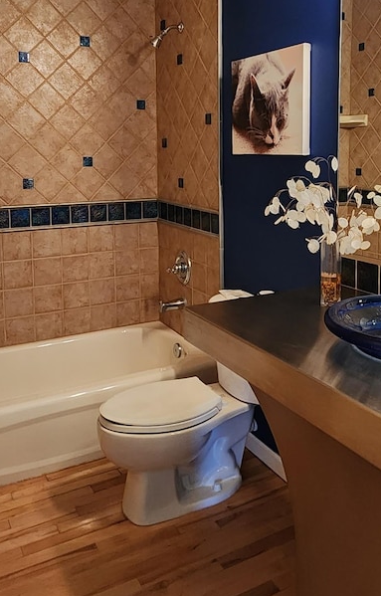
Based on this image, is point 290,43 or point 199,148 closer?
point 290,43

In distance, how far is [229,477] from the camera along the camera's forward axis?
248 cm

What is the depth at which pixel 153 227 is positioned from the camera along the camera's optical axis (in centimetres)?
337

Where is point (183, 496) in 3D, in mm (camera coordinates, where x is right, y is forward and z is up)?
(-21, 2386, -758)

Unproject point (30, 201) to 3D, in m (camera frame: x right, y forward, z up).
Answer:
(-0.82, 3.03, 0.50)

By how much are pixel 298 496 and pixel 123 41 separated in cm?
250

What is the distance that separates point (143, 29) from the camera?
308 centimetres

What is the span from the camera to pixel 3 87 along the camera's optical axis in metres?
2.83

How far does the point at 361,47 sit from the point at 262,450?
1.74m

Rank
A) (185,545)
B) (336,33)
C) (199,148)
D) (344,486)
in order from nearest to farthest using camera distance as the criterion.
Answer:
(344,486) < (336,33) < (185,545) < (199,148)

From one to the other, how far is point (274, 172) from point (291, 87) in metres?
0.37

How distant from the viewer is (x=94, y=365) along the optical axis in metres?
3.24

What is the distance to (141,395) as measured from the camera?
7.62ft

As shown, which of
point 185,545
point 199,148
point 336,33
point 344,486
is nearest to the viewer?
point 344,486

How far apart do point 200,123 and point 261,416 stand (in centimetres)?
140

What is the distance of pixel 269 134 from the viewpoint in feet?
7.27

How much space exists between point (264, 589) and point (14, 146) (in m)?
2.24

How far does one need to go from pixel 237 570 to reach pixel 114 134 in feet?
7.12

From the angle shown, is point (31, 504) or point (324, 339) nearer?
point (324, 339)

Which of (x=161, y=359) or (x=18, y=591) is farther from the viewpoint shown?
(x=161, y=359)

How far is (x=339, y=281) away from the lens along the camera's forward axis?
1.70m

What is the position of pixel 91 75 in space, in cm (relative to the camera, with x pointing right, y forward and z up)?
(-53, 300, 118)

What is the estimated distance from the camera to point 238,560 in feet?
6.90
